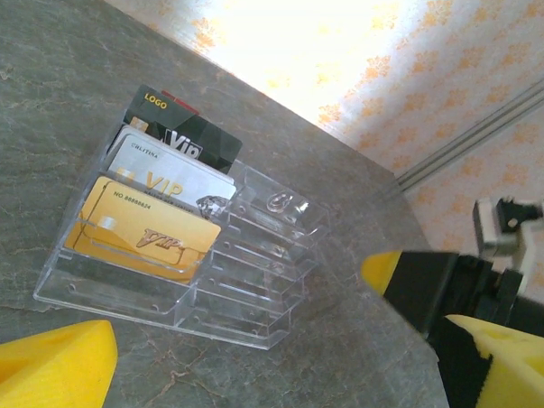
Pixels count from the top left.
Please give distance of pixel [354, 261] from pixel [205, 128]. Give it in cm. roughly 34.3 centimeters
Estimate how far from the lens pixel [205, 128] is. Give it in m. About 0.266 meters from the camera.
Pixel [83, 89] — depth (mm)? I'd say 349 millimeters.
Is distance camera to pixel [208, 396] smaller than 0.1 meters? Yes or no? no
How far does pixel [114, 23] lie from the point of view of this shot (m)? Approximately 0.447 meters.
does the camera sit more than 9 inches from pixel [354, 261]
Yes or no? yes
